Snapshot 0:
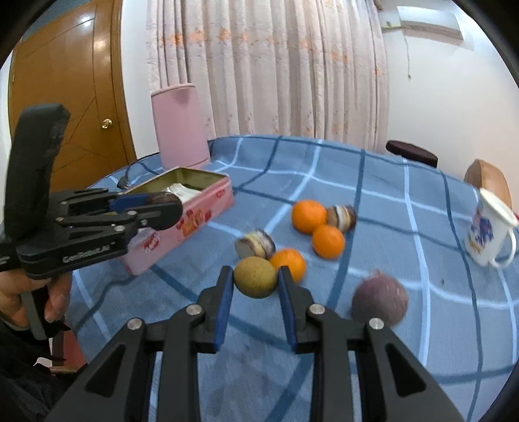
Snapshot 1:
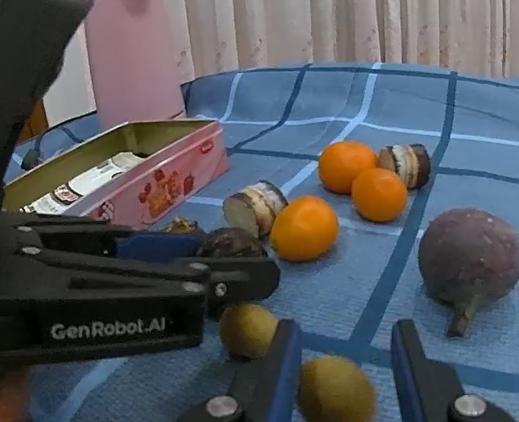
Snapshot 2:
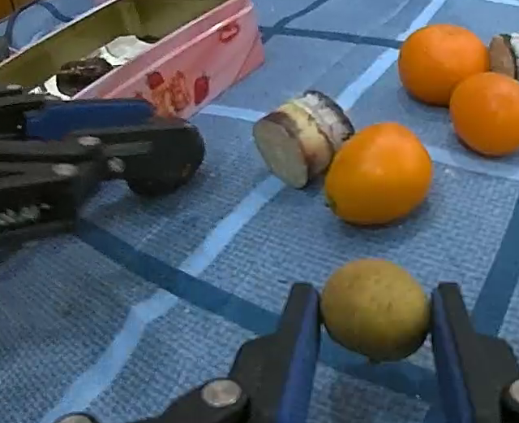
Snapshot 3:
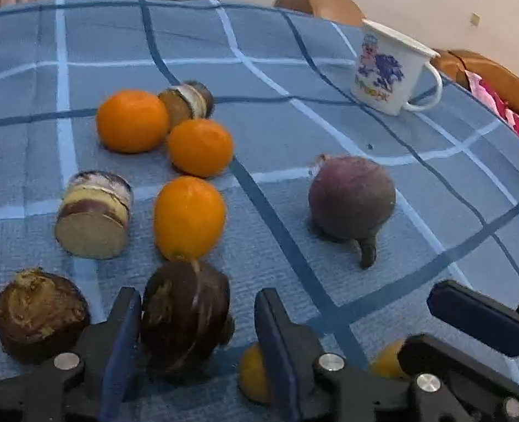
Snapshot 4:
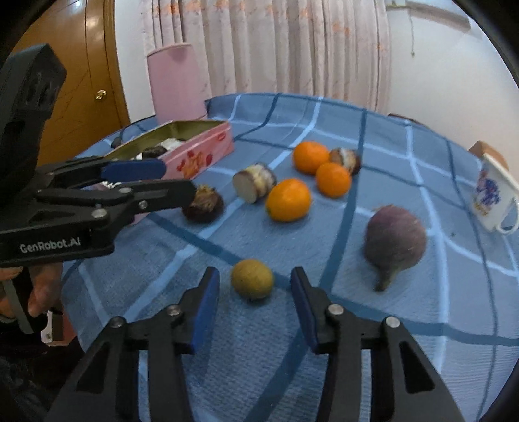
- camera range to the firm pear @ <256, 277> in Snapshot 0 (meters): 0.11
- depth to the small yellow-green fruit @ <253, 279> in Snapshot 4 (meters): 0.11
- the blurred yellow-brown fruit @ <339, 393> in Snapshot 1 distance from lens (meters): 0.10
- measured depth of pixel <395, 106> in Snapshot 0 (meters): 1.66
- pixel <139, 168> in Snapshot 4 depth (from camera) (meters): 0.15
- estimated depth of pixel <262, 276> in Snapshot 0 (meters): 0.11
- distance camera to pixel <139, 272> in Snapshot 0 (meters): 0.21
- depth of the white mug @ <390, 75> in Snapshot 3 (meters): 0.36
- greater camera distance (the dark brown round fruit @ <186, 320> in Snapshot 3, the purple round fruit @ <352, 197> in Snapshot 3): purple round fruit
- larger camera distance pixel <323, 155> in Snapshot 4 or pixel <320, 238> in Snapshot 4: pixel <323, 155> in Snapshot 4
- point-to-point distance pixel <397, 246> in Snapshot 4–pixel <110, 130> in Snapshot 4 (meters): 1.31
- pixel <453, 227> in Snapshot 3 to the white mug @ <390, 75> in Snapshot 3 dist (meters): 0.20
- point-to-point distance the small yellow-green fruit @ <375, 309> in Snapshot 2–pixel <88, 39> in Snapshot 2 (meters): 0.35
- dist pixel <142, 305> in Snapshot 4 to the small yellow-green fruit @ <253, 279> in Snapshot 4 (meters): 0.08
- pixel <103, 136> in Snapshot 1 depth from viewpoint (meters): 0.42
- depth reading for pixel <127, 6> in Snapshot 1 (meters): 0.47
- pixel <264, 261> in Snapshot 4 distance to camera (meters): 0.15
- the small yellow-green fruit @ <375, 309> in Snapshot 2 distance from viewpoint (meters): 0.11
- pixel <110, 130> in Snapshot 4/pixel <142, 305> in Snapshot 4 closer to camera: pixel <142, 305> in Snapshot 4
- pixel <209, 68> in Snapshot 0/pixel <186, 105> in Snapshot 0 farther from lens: pixel <209, 68> in Snapshot 0
